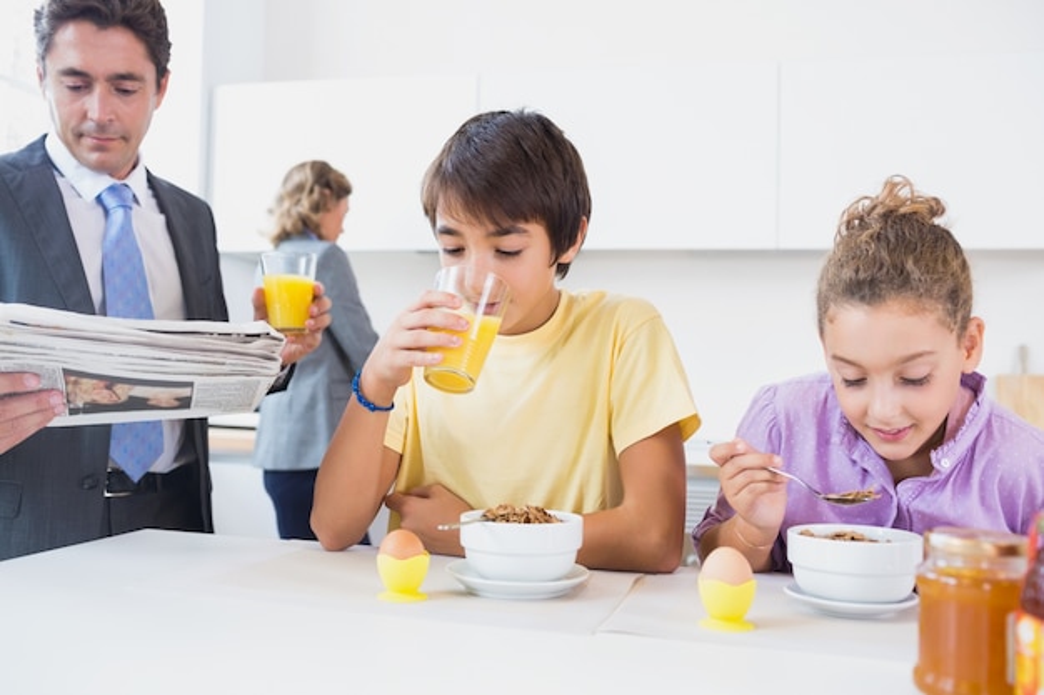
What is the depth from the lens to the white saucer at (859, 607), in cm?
94.4
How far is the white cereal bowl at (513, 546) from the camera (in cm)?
99.6
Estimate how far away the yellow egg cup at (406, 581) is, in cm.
100.0
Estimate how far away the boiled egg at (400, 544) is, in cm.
100.8
